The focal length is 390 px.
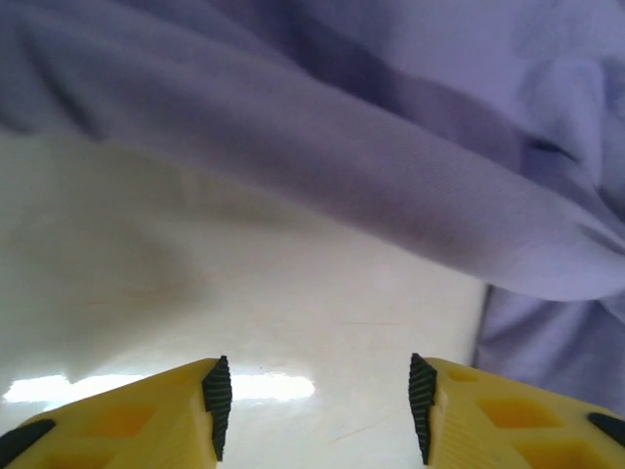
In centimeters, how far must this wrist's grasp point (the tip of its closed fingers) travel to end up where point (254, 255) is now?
3.9

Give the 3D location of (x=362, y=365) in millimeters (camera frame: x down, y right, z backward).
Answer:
(49, 18, -141)

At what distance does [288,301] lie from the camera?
120 mm

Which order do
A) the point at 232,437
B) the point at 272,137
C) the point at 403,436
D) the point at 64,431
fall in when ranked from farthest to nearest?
the point at 403,436
the point at 232,437
the point at 272,137
the point at 64,431

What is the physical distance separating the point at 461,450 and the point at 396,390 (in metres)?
0.093

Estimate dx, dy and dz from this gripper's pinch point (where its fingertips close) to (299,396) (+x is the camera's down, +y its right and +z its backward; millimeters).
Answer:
(21, -6, -38)

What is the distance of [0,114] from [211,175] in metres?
0.045

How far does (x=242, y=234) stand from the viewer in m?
0.108

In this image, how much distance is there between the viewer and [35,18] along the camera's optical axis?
0.249 feet

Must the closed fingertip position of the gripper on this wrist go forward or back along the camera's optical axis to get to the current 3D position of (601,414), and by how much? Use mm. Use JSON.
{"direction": "back", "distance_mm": 31}

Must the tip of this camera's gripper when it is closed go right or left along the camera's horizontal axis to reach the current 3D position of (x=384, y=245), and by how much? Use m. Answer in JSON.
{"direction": "right", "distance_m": 0.023}

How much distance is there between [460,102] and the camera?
137 mm

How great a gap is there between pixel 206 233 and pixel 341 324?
57 mm

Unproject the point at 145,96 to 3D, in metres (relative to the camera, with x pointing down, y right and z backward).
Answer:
(-0.030, -0.036, -0.083)

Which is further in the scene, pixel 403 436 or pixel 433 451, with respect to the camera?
pixel 403 436

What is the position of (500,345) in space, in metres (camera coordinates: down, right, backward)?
(0.050, 0.084, -0.171)

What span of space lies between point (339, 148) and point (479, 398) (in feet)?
0.214

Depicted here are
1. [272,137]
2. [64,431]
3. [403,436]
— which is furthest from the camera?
[403,436]

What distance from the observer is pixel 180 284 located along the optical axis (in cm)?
10.4

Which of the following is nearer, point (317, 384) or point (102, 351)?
point (102, 351)

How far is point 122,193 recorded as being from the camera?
0.303 ft

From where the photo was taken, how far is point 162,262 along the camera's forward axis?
0.100 m

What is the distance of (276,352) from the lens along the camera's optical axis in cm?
12.3

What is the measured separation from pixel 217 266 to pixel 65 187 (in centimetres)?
4.1

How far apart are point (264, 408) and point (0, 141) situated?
10.3 centimetres

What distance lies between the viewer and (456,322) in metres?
0.158

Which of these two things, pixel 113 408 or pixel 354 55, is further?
pixel 354 55
